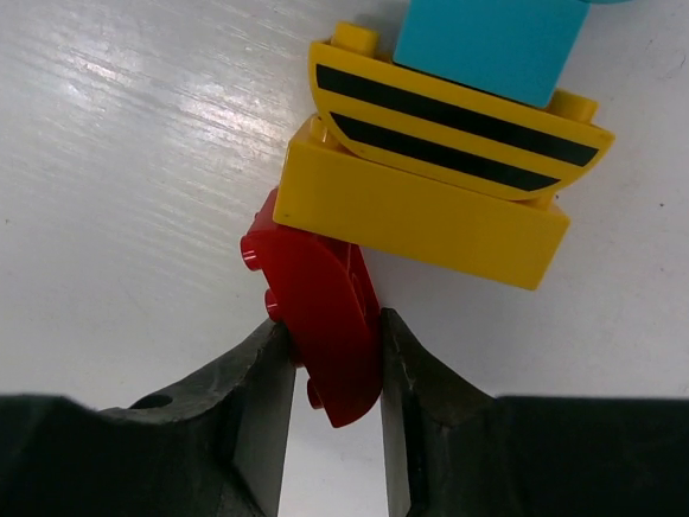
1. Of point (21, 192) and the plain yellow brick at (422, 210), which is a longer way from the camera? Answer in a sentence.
My answer is point (21, 192).
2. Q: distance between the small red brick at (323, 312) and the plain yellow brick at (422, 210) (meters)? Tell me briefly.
approx 0.037 metres
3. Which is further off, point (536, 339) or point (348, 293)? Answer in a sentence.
Point (536, 339), it's more distant.
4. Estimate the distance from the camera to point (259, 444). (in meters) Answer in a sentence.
The camera is 0.086 metres from point (259, 444).
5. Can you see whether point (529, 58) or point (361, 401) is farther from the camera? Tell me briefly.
point (361, 401)
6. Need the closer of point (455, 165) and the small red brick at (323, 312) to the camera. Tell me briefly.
Point (455, 165).
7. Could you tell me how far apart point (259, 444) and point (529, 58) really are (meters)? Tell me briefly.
Roughly 0.088 metres.
